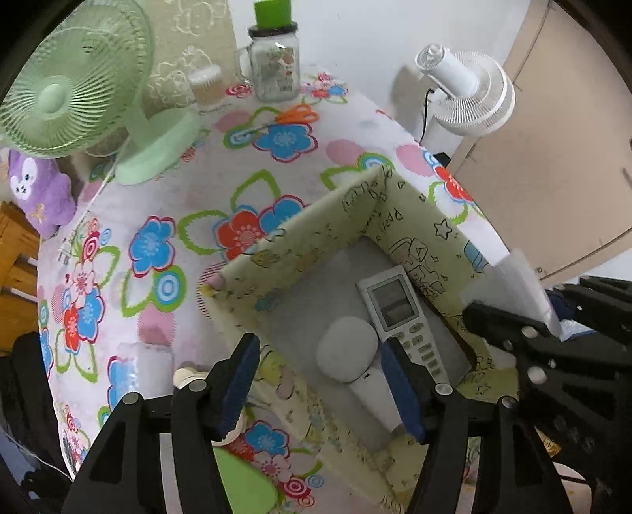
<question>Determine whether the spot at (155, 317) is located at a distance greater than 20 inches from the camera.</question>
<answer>No.</answer>
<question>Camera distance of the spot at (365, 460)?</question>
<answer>~4.8 inches.</answer>
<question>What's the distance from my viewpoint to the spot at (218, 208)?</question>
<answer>~10.1 inches.</answer>
